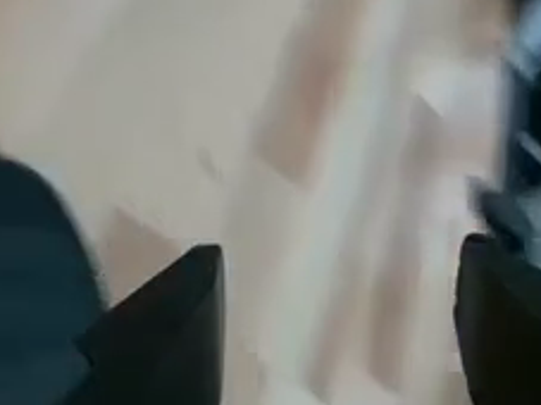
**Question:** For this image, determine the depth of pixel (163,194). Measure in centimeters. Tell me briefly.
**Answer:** It's about 36.0 centimeters away.

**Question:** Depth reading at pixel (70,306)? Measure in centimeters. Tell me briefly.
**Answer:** It's roughly 25.9 centimeters from the lens.

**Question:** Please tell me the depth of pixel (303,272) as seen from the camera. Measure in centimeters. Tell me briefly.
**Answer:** Depth: 39.6 centimeters.

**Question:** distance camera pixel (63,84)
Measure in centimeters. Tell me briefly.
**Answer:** Approximately 34.8 centimeters.

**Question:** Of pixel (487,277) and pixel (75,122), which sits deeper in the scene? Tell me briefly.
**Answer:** Pixel (75,122) is farther.

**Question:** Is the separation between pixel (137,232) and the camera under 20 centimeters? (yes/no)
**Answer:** No

